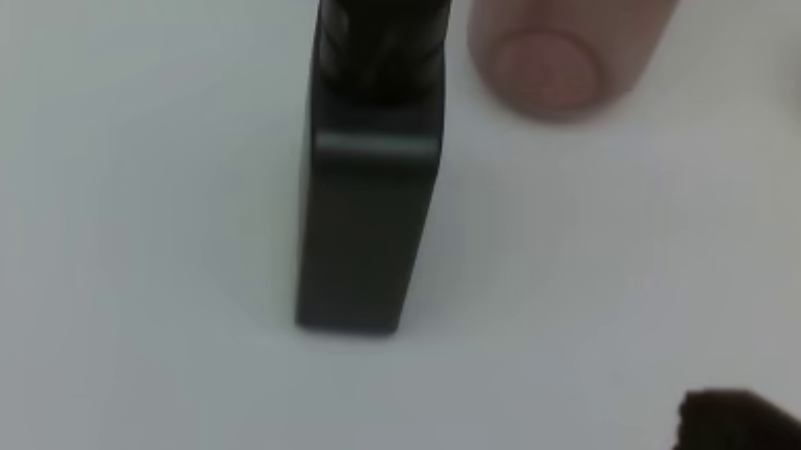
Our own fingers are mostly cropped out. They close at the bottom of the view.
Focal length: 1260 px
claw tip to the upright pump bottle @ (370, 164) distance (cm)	20
